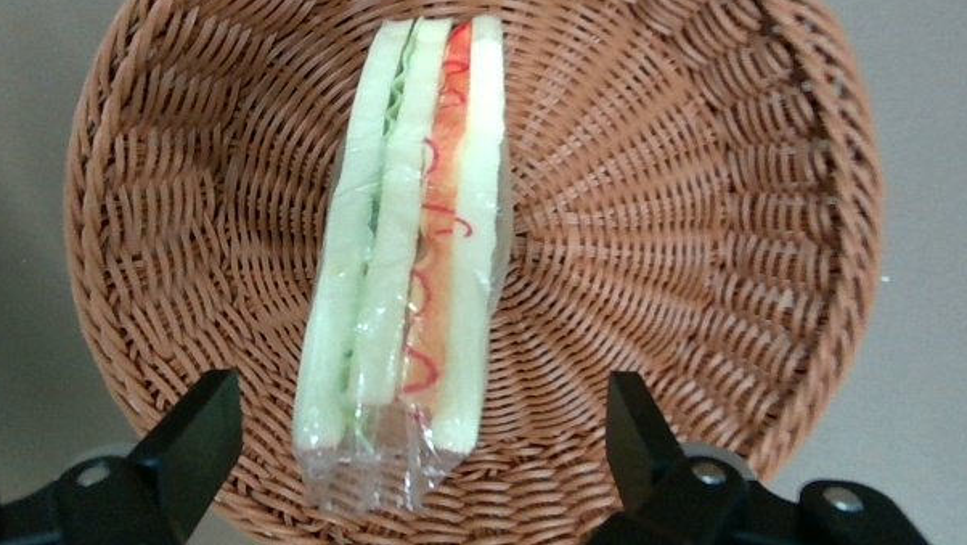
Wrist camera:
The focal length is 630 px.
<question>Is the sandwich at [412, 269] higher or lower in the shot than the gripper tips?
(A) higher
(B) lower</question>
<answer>A</answer>
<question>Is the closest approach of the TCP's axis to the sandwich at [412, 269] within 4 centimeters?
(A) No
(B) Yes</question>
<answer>B</answer>
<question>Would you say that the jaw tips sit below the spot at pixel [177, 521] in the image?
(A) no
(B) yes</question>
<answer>A</answer>
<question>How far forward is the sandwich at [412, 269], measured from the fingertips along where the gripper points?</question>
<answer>15 millimeters.</answer>
